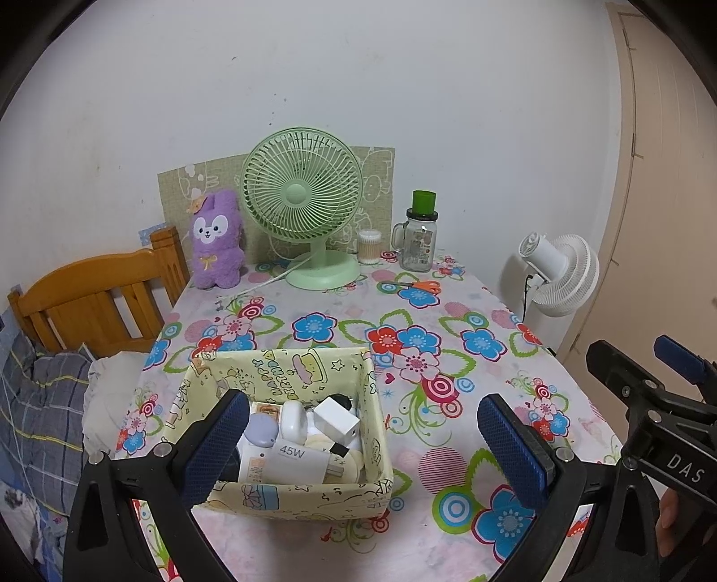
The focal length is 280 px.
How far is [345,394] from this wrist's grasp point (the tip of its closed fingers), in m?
0.186

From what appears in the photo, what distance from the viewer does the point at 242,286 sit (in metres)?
0.575

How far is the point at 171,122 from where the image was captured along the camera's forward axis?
0.410 meters

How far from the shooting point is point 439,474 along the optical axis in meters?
0.254

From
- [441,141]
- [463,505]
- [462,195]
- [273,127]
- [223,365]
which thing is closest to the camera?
[463,505]

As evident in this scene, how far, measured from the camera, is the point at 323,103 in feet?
1.601

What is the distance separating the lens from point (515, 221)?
0.777 meters

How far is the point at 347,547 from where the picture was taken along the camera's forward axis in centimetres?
18.9

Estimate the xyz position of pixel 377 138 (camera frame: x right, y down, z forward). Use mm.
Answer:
(40, -420, 565)

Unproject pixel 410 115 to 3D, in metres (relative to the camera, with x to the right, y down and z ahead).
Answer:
(0.121, -0.484, 0.542)

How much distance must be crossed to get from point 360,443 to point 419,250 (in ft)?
1.497

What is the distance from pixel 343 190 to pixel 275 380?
31.4 centimetres

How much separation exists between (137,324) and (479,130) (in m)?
1.142

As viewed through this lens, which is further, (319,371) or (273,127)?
(273,127)

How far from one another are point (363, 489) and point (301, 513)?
68mm

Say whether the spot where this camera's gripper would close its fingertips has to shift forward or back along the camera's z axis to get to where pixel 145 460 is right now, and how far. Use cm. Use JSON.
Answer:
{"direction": "back", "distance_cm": 7.6}

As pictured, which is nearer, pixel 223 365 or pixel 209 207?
pixel 223 365

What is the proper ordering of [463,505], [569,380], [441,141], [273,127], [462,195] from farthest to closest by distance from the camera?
[462,195], [441,141], [273,127], [569,380], [463,505]

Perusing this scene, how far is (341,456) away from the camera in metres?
0.260

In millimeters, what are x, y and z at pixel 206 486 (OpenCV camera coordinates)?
(-51, 57, 67)

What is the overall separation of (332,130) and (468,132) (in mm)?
366

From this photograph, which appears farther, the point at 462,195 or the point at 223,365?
the point at 462,195

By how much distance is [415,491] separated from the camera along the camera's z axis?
240 millimetres

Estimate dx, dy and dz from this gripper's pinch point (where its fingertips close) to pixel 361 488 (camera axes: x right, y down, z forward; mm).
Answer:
(1, 86, 32)

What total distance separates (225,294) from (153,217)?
1.016 feet

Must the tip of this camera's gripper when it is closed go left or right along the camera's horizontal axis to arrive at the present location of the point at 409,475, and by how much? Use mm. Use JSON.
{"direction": "right", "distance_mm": 52}

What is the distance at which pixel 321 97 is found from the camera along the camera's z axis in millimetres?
479
